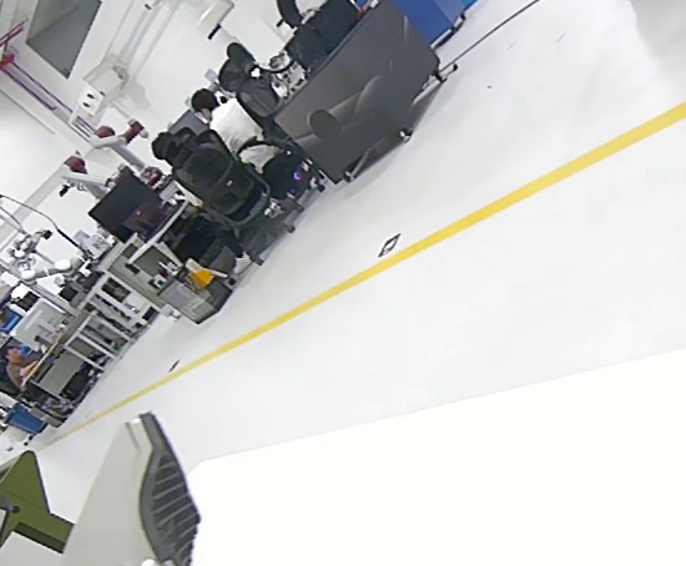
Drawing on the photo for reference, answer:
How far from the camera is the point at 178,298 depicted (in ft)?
13.612

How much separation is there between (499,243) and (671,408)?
185.8 cm

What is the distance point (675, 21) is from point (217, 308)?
10.585 ft

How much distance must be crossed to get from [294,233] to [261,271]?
34.1 cm

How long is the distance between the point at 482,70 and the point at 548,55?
66.9 cm

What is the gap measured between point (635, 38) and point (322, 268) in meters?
1.931

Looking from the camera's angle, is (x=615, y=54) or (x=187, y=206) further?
(x=187, y=206)

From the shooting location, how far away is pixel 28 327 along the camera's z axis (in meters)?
5.527

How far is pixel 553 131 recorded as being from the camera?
7.879 feet

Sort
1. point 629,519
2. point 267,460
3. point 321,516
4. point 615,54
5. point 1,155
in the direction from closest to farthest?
point 629,519 < point 321,516 < point 267,460 < point 615,54 < point 1,155

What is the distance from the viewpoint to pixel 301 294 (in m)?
3.395

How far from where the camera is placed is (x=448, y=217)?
8.535ft

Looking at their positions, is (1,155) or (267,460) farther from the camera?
(1,155)

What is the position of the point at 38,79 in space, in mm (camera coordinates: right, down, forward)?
(-3324, -2202, 7705)

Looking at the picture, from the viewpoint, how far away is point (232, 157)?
3.620m

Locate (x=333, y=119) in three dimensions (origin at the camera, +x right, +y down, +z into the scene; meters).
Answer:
(-0.052, -0.854, 3.399)

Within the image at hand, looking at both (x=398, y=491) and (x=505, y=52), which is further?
(x=505, y=52)

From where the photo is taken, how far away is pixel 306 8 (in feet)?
11.253

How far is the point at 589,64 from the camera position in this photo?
2603 millimetres

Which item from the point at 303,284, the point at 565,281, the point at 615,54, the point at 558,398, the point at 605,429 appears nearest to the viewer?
the point at 605,429

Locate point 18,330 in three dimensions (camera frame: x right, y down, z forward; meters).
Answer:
(-2.678, 0.433, 5.560)

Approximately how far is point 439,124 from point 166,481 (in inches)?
147.55

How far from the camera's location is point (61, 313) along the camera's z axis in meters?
5.437
